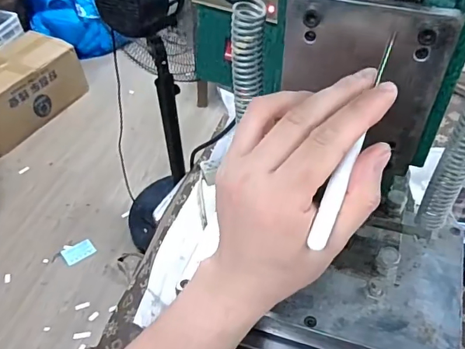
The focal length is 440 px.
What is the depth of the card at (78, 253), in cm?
155.8
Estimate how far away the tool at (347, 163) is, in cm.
24.9
